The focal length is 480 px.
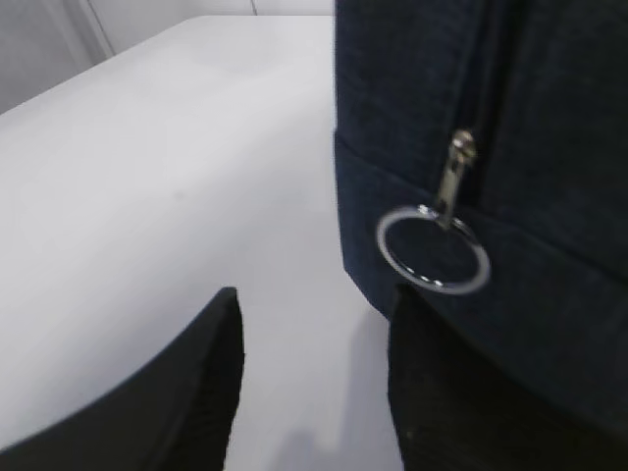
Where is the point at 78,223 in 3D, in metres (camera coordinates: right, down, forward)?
(-0.160, 0.004, 0.326)

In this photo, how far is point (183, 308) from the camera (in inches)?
9.46

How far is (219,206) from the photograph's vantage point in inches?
11.85

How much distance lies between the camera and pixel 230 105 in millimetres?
416

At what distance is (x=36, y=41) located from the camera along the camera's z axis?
81.5 centimetres

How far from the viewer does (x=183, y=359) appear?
0.283 ft

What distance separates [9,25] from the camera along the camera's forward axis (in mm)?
779

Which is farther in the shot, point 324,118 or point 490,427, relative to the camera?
point 324,118

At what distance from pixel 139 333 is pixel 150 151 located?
188 millimetres

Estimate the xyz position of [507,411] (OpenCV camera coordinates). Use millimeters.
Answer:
(27, 27, 69)

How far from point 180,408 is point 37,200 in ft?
1.147

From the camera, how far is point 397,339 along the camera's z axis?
107mm

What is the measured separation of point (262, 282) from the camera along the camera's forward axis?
0.242 meters

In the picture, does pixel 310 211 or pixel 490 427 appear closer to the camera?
pixel 490 427

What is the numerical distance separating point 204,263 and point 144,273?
35 millimetres

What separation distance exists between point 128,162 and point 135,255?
0.122 meters

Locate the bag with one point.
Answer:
[530,118]

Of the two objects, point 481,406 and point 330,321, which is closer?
point 481,406
